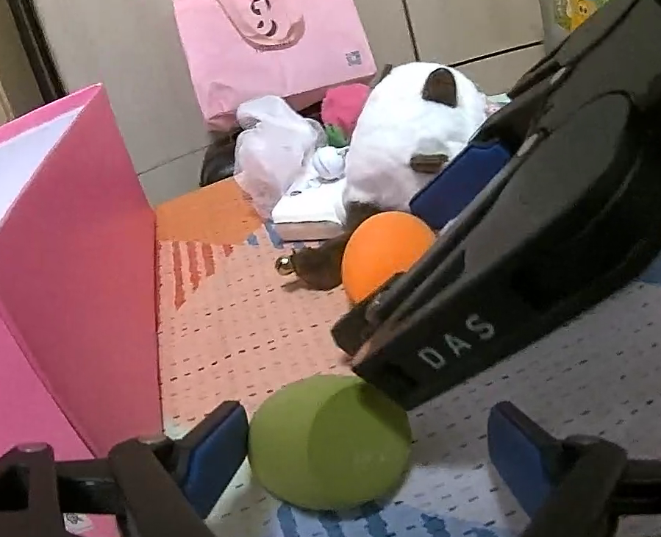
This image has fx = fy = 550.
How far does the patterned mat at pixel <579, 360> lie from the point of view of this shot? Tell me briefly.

It's roughly 176 mm from the lens.

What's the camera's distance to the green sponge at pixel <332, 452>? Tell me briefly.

Roughly 137 mm.

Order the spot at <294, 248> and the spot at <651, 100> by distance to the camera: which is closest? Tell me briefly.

The spot at <651, 100>.

